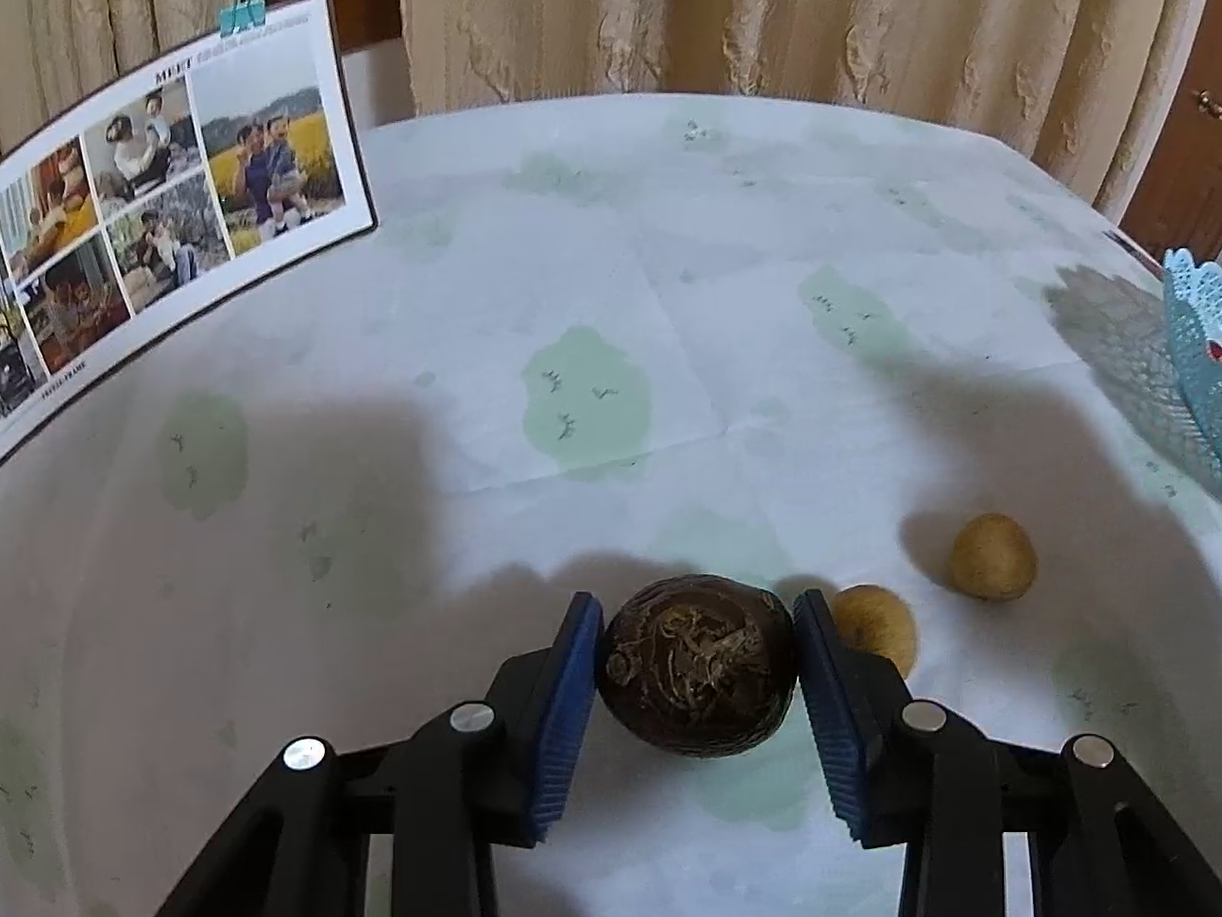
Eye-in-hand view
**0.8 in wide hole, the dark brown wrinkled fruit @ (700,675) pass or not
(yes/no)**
no

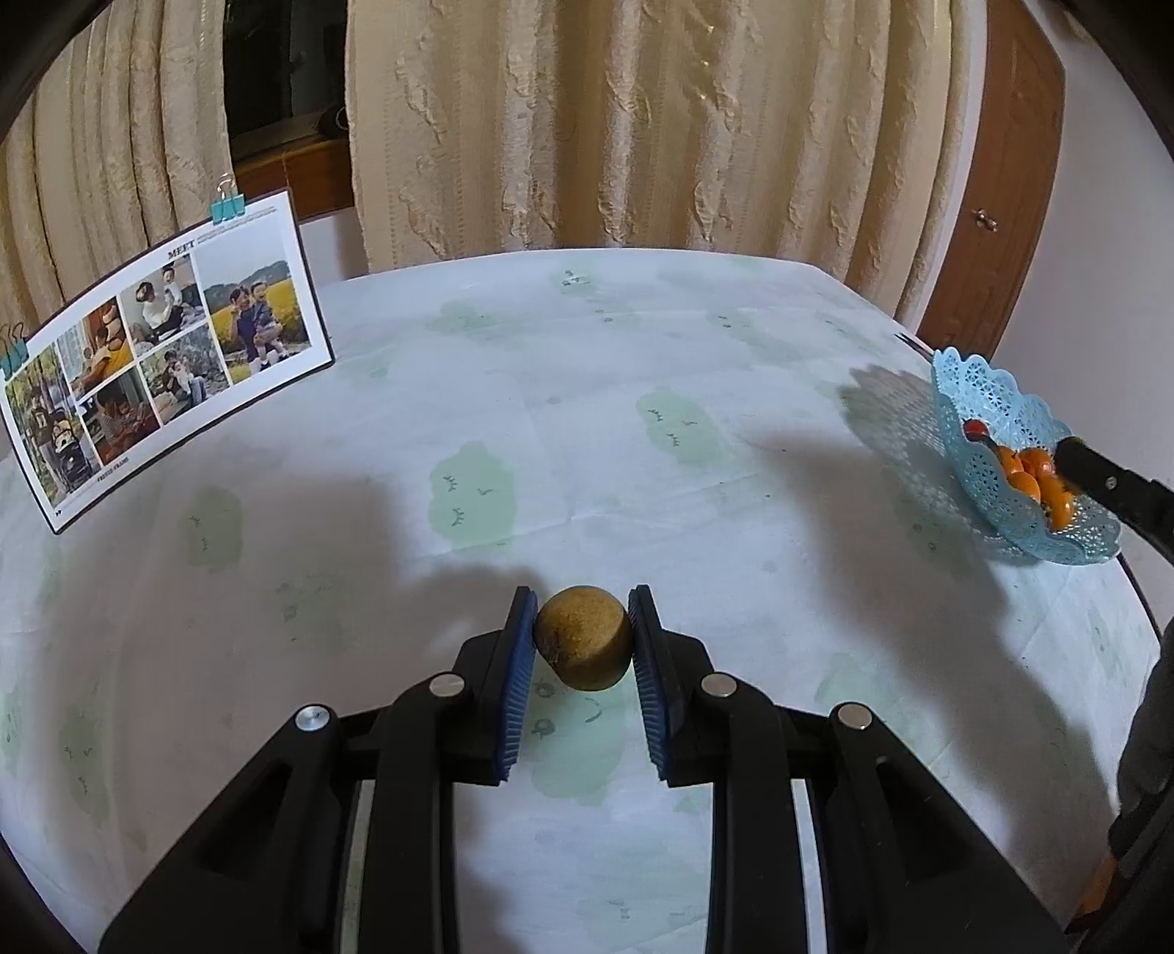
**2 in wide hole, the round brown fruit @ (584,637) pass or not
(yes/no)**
yes

